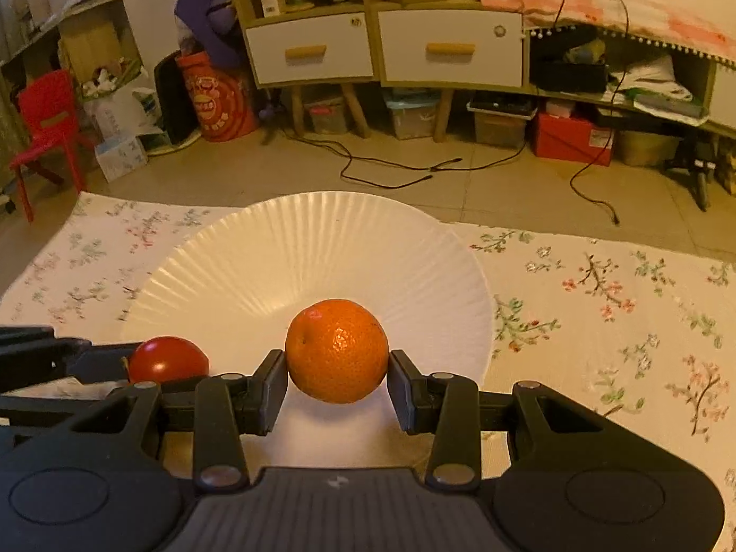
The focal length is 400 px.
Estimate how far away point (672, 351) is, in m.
0.172
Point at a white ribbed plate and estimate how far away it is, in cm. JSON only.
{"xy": [228, 291], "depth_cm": 25.3}
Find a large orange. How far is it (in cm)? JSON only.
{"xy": [337, 348], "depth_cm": 12.7}
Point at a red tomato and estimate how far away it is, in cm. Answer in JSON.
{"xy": [163, 358], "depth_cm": 15.7}
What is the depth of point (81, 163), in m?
1.343
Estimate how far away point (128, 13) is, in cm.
127.9
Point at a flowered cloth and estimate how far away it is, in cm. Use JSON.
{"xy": [644, 334], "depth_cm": 18.5}
